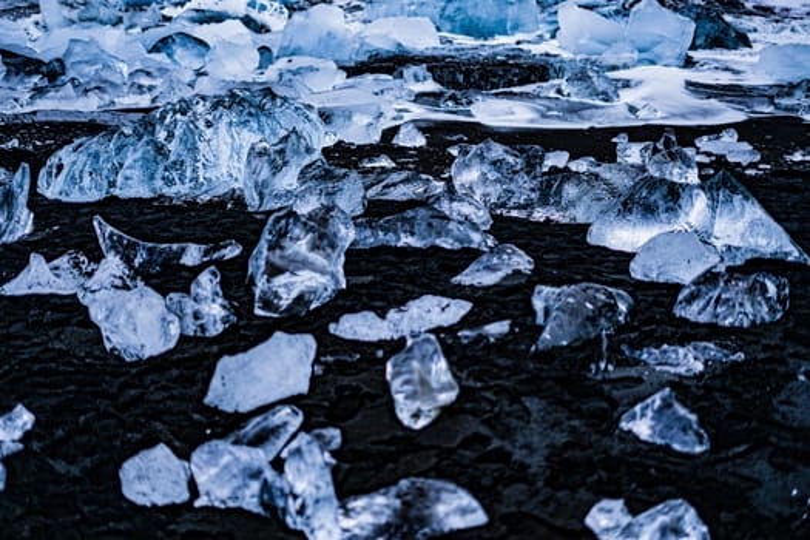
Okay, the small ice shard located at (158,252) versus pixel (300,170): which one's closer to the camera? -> small ice shard located at (158,252)
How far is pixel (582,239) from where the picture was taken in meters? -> 3.82
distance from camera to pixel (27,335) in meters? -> 3.21
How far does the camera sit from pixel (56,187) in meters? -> 4.30
